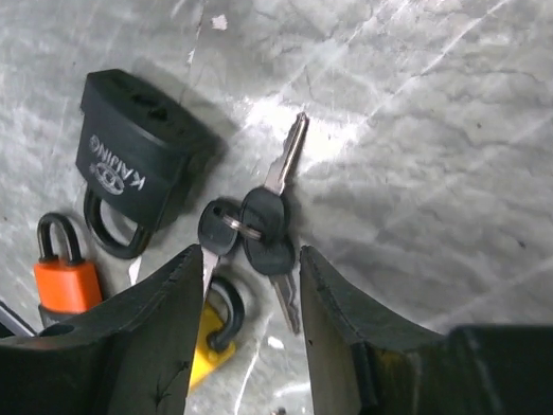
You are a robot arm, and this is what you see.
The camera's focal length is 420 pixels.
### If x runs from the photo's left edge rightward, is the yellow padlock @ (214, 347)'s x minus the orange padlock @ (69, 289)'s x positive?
Yes

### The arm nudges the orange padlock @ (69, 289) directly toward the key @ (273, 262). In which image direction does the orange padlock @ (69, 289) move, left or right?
Right

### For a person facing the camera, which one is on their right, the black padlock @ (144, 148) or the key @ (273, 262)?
The black padlock

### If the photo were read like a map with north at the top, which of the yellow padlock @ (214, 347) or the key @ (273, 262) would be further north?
The key

